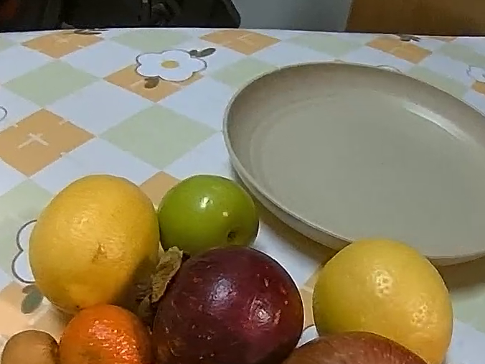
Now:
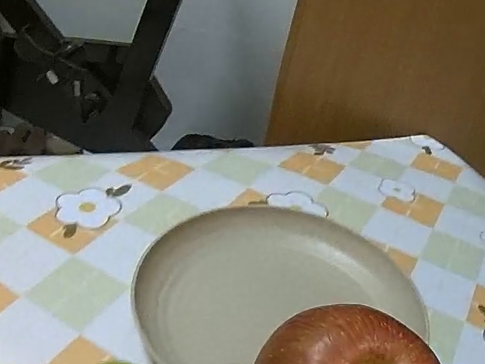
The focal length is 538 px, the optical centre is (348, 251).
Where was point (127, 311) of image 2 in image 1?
[219, 147]
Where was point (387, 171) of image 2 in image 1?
[473, 60]
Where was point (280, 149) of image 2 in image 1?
[365, 34]
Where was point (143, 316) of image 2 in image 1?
[237, 150]
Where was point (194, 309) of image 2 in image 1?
[288, 150]
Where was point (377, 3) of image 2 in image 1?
out of view
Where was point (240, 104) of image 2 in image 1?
[309, 23]
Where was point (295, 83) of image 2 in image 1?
out of view
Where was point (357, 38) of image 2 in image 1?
out of view
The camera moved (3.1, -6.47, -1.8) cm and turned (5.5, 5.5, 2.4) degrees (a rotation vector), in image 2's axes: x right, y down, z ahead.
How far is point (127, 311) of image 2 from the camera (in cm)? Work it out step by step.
Match in image 1: (219, 147)
Lens distortion: too large to triangulate
Depth ≈ 32.6 cm
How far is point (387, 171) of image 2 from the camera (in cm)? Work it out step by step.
Match in image 1: (473, 60)
Lens distortion: too large to triangulate
Depth ≈ 56.9 cm
